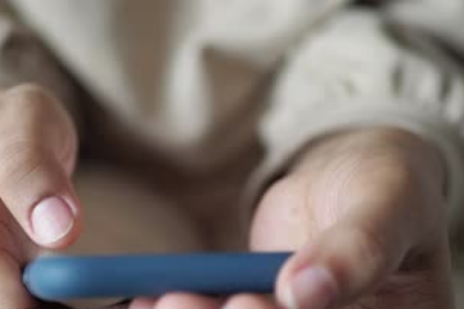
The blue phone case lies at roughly 55 centimeters from the camera.
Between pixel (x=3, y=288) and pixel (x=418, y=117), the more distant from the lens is pixel (x=418, y=117).
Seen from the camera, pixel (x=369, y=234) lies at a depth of 58 centimeters.
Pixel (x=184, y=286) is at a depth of 56 centimeters.
